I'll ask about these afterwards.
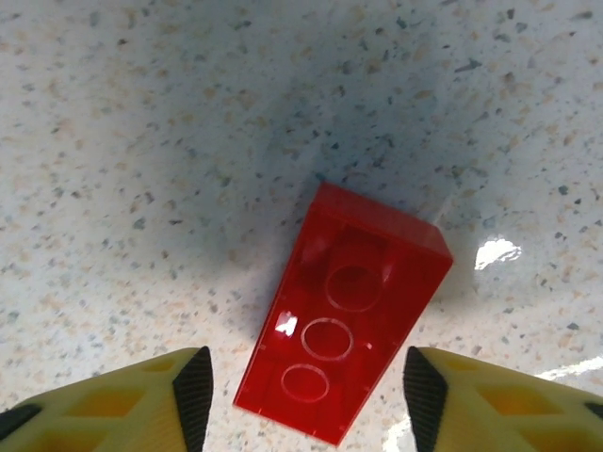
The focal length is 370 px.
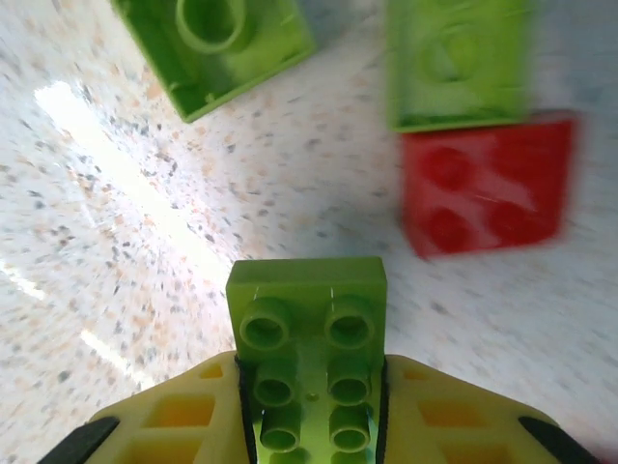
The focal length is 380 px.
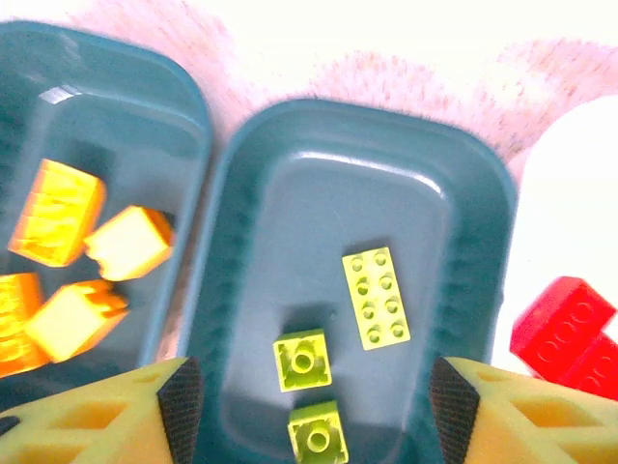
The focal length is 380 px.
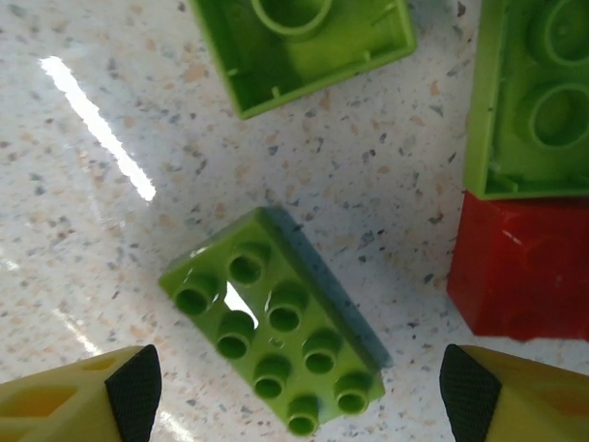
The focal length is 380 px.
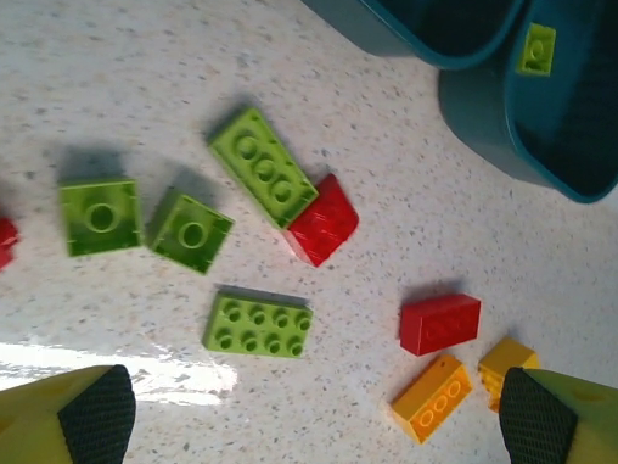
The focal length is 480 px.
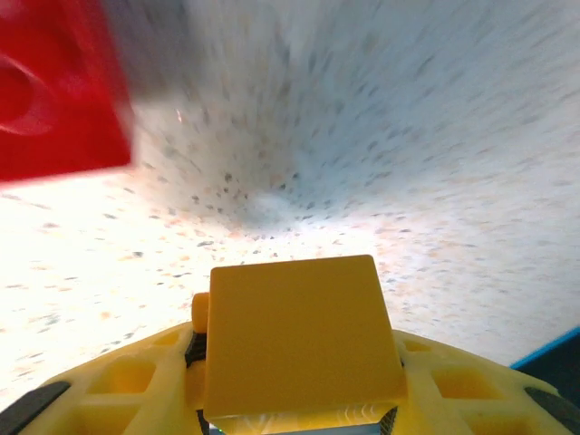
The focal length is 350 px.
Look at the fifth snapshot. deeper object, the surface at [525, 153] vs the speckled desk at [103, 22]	the surface at [525, 153]
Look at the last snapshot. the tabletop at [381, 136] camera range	108mm
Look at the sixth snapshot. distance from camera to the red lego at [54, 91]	56mm
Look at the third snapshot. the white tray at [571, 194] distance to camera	258mm
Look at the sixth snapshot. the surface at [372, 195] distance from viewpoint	125mm
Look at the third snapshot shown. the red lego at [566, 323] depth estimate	233mm
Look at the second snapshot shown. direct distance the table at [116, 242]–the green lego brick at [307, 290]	74mm
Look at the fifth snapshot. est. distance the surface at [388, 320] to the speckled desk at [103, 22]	258mm
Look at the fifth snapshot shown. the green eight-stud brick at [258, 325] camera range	276mm
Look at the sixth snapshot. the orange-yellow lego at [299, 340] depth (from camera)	72mm
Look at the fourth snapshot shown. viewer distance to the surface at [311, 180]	93mm
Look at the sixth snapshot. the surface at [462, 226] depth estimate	155mm
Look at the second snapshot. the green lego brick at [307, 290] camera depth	75mm
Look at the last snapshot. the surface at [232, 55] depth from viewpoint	80mm
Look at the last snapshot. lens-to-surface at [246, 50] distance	80mm
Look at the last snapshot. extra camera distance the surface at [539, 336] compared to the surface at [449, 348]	236mm
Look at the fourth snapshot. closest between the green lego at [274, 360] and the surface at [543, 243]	the surface at [543, 243]
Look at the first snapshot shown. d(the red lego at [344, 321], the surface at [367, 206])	28mm
